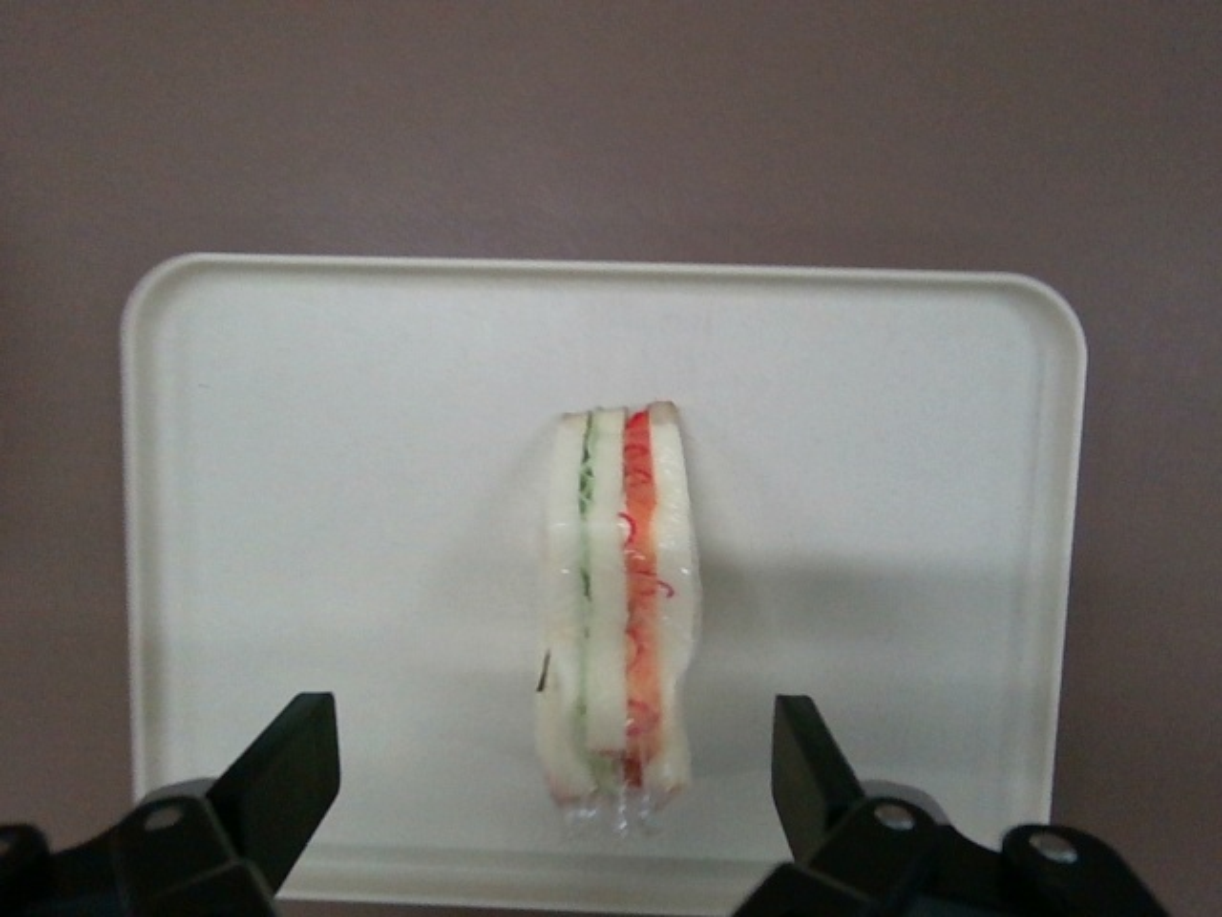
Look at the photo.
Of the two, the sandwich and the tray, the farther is the tray.
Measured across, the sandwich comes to 5.3 cm.
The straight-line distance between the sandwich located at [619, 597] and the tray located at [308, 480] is 15.1 cm.
